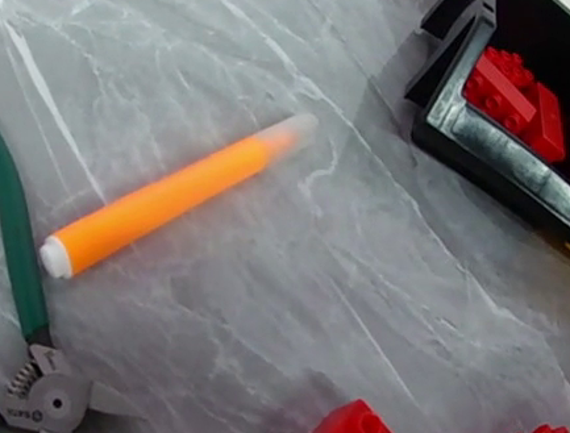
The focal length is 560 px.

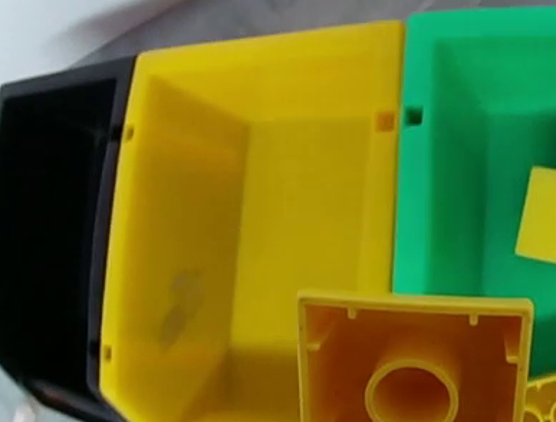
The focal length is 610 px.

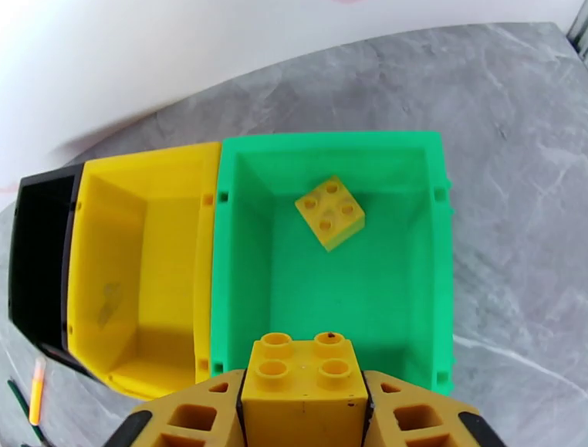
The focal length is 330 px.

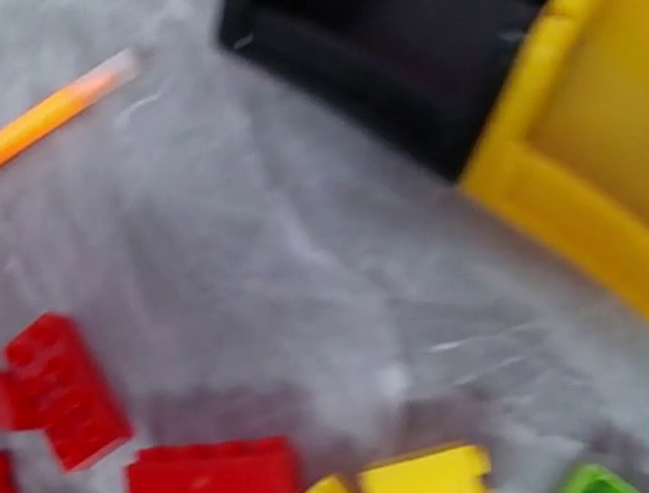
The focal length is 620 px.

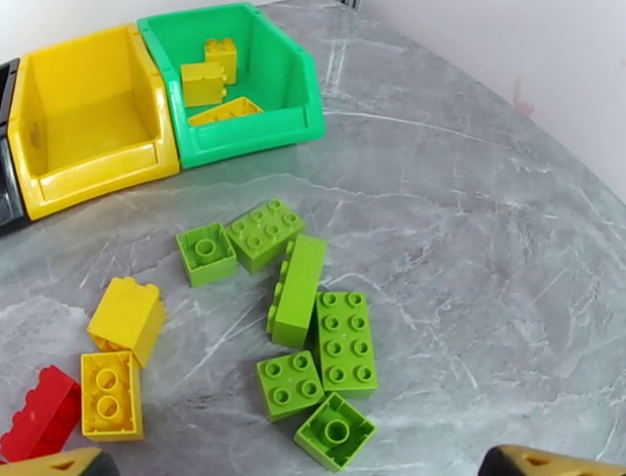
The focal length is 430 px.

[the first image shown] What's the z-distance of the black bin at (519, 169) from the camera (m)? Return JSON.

{"value_m": 0.264}

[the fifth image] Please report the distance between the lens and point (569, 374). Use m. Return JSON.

{"value_m": 0.267}

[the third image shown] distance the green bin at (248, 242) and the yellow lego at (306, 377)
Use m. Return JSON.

{"value_m": 0.117}

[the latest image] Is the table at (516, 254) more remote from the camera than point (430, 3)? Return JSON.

{"value": false}

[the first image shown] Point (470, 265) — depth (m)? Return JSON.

{"value_m": 0.265}

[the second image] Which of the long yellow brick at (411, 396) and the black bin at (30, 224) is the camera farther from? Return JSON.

{"value": "black bin"}

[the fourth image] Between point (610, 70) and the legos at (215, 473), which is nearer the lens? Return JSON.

{"value": "legos at (215, 473)"}

